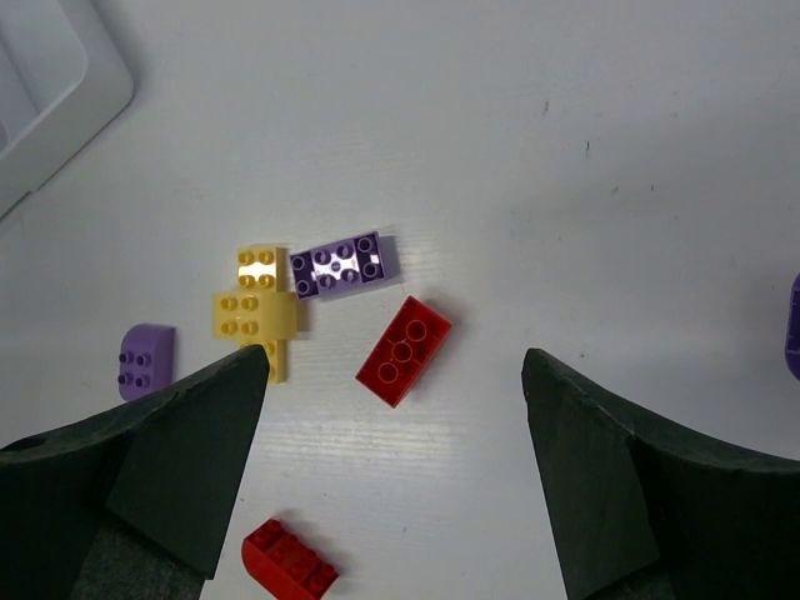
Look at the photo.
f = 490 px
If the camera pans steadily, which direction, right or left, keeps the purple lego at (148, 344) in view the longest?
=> left
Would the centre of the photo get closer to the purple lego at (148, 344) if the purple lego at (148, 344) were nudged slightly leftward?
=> no
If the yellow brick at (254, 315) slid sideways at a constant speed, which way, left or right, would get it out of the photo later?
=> right
